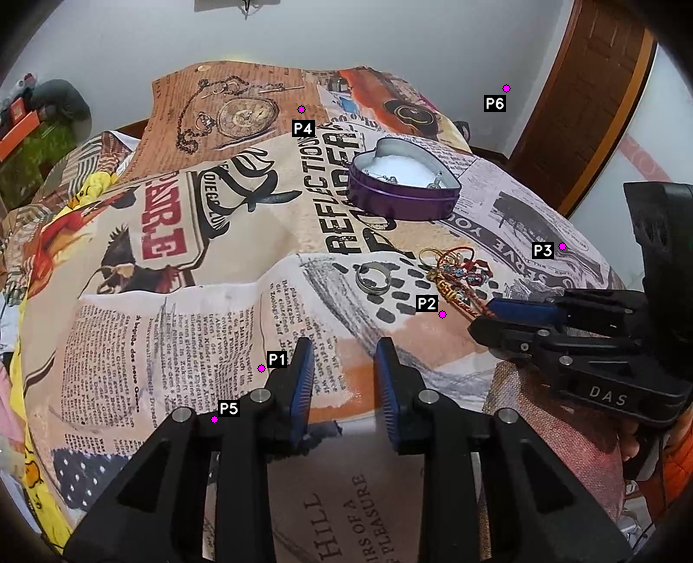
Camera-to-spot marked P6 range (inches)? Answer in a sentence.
I'd estimate 50.7 inches.
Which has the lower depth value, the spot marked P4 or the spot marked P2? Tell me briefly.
Going with the spot marked P2.
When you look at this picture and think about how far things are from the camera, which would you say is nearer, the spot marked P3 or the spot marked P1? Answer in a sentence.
The spot marked P1 is in front.
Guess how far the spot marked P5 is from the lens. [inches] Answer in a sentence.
That's 2.8 inches.
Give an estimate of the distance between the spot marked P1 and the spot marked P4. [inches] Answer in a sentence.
My estimate is 19.2 inches.
